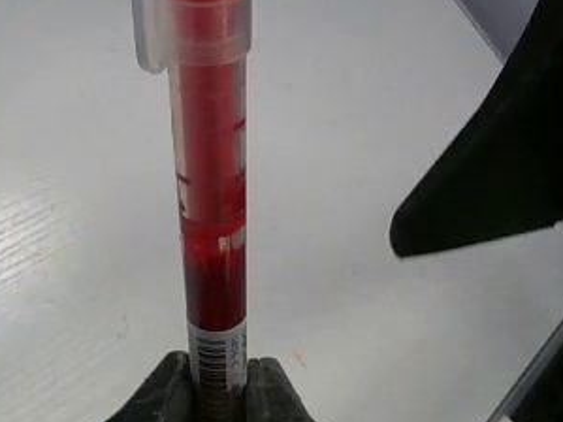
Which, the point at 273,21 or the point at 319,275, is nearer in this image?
the point at 319,275

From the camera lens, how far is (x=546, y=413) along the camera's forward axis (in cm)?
54.0

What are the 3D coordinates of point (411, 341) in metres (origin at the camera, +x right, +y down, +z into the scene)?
(0.090, 0.091, 0.507)

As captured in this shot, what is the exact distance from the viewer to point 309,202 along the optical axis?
1.689ft

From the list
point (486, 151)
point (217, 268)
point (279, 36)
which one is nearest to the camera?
point (217, 268)

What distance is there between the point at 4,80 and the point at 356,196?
10.03 inches

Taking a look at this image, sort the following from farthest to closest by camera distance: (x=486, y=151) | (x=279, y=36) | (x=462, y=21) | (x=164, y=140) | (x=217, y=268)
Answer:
(x=462, y=21), (x=279, y=36), (x=164, y=140), (x=486, y=151), (x=217, y=268)

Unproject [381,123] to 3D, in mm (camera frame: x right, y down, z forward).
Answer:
(80, -69, 605)

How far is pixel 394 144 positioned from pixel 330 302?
0.176m

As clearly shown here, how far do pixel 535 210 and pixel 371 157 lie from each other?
1.222 ft

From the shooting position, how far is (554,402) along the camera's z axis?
550mm

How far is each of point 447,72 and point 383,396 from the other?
352mm

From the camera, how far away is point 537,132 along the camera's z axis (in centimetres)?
19.7

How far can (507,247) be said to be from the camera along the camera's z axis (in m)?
0.625

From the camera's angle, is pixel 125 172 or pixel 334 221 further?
pixel 334 221

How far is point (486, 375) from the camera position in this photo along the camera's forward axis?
534 mm

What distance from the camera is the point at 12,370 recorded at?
341mm

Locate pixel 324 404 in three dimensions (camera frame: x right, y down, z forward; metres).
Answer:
(0.026, 0.117, 0.438)

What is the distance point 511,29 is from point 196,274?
0.795 metres

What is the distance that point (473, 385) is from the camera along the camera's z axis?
522 millimetres

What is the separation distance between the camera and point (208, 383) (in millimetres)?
122

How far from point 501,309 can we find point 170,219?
288 mm

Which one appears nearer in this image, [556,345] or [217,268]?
[217,268]
